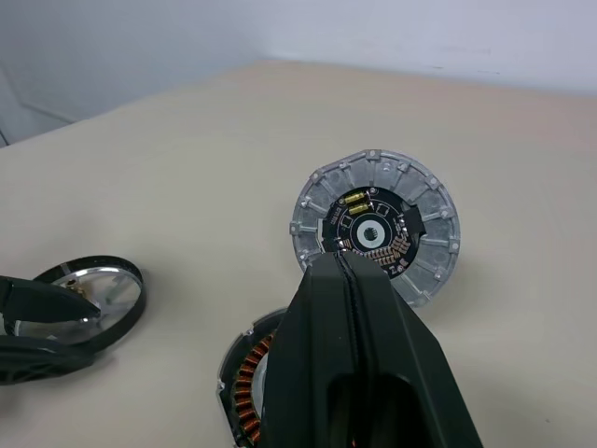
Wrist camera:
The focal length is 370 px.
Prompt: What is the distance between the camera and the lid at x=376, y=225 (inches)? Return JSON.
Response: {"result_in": 8.0}

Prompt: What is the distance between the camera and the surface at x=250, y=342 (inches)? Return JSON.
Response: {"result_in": 8.0}

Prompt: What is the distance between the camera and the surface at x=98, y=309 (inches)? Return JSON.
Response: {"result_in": 10.1}

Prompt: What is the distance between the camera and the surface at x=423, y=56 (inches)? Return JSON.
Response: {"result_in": 24.5}

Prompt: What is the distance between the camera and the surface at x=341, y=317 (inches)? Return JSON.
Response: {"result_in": 2.6}

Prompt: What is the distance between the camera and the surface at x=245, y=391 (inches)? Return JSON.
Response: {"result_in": 7.3}

